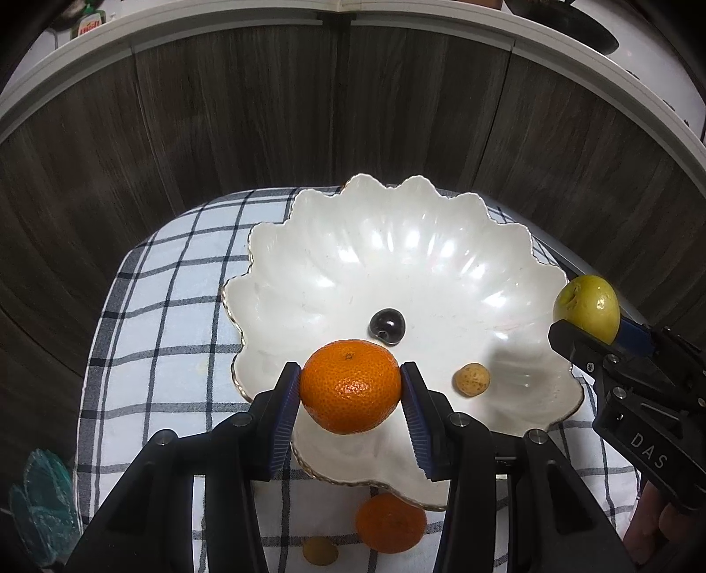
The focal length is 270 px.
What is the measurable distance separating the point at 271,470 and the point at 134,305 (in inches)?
10.52

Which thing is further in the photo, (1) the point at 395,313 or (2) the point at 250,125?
(2) the point at 250,125

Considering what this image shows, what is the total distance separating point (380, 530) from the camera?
0.113m

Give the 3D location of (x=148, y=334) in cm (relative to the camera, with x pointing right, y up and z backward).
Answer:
(-19.2, -3.4, -20.7)

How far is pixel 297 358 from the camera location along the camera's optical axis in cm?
19.4

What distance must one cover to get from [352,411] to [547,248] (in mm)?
545

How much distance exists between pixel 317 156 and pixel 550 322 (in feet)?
2.104

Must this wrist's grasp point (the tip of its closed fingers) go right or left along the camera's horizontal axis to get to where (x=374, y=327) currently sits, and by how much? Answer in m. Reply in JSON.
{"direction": "right", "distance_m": 0.020}

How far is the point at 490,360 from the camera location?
20.9cm

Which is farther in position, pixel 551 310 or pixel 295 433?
pixel 551 310

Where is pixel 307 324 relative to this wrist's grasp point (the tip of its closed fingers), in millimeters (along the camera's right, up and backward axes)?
(-34, 14, -90)

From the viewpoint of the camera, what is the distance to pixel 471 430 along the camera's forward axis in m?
0.067

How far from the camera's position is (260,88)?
379mm

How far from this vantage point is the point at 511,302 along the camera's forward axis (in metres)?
0.233

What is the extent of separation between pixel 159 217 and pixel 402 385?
1.627 ft

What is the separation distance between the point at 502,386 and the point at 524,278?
11.0 cm

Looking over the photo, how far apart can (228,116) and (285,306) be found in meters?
0.412

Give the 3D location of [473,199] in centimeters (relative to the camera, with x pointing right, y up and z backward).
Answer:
(13.1, 10.6, -24.9)

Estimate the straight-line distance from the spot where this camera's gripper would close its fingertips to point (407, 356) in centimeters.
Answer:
9.5

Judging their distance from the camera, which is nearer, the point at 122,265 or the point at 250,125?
the point at 122,265

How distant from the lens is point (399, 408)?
0.610 ft

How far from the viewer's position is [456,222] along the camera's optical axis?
0.261 meters

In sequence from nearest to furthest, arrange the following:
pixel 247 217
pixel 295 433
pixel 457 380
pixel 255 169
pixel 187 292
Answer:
1. pixel 295 433
2. pixel 457 380
3. pixel 187 292
4. pixel 247 217
5. pixel 255 169

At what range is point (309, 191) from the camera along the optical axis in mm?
234

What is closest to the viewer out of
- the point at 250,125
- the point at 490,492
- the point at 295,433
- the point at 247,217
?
the point at 490,492

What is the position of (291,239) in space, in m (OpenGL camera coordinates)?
(-0.050, 0.052, -0.228)

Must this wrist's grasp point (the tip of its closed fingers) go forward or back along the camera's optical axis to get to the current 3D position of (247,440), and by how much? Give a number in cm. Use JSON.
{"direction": "back", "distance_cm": 6.3}
